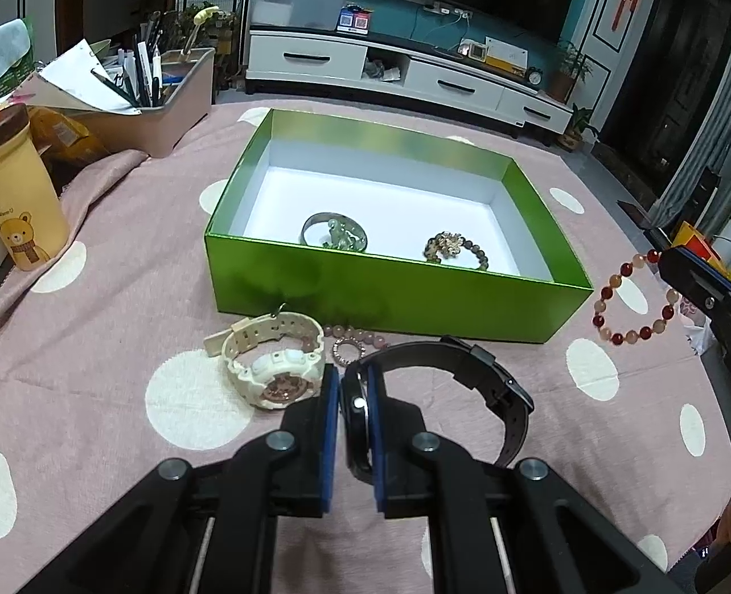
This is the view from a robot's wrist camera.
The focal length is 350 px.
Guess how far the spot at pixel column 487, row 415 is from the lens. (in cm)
Roughly 22.9 centimetres.
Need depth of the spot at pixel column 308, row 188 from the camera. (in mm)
349 millimetres, roughly.
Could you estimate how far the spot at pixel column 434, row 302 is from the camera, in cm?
Its depth is about 23.1 centimetres.
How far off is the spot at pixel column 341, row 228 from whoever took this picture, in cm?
Somewhere near 30.1 centimetres.
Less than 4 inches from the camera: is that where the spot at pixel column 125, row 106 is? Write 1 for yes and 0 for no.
0
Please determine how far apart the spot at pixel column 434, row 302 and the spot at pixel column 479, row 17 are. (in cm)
Straight line: 225.7 centimetres.
